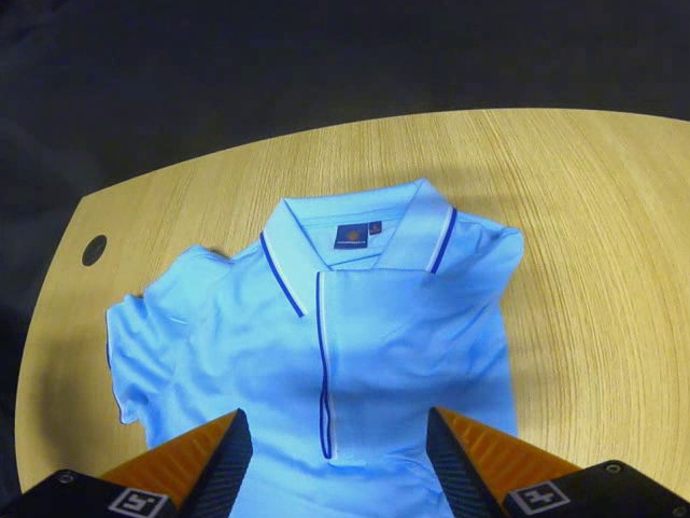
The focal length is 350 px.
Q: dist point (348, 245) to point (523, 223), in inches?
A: around 6.1 inches
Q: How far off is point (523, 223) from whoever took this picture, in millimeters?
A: around 263 millimeters
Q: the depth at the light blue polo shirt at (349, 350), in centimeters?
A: around 23.1 centimeters
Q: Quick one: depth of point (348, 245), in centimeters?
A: around 28.9 centimeters
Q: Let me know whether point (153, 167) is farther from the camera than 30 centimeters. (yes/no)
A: yes
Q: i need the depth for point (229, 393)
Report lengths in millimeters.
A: around 240 millimeters
